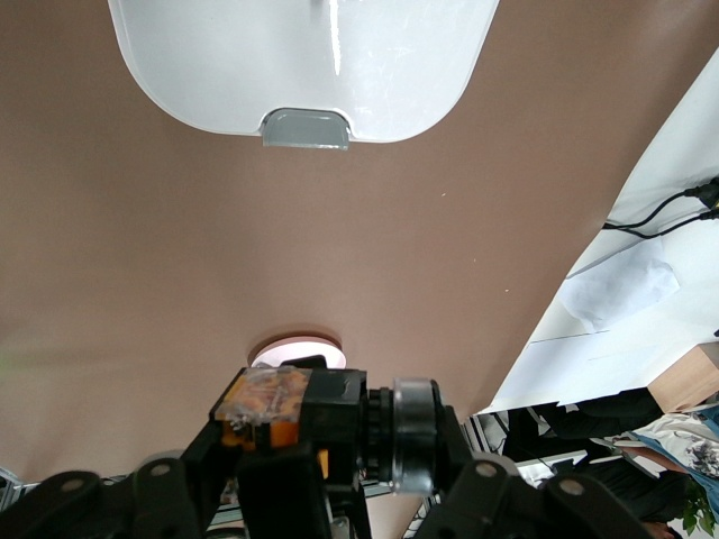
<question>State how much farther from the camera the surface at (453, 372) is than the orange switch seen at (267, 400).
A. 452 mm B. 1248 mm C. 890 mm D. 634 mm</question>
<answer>C</answer>
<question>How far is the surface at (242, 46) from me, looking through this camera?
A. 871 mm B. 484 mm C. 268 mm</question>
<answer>C</answer>
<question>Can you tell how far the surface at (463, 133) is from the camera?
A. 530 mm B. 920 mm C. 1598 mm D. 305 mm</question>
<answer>A</answer>
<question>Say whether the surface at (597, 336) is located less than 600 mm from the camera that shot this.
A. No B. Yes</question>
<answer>A</answer>
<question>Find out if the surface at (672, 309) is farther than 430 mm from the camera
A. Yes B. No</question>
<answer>A</answer>
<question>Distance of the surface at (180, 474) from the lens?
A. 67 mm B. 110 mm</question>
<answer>B</answer>
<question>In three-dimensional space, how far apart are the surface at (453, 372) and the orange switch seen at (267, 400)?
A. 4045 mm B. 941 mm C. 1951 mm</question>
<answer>B</answer>
